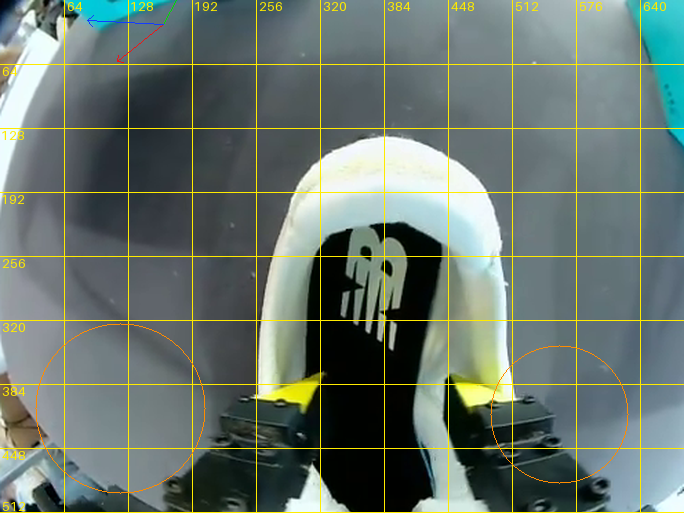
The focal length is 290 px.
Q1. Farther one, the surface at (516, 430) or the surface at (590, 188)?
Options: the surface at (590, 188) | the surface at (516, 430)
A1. the surface at (590, 188)

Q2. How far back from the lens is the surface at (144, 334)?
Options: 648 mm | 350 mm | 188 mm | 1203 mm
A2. 188 mm

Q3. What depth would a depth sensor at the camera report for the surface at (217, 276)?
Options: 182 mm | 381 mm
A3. 182 mm

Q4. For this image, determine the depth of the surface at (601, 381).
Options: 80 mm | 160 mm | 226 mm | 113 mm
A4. 160 mm

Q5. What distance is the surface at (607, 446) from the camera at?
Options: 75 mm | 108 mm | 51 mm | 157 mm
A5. 157 mm

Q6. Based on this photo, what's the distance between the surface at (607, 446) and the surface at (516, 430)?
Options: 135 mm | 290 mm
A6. 290 mm

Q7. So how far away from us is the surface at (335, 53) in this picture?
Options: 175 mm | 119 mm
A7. 175 mm

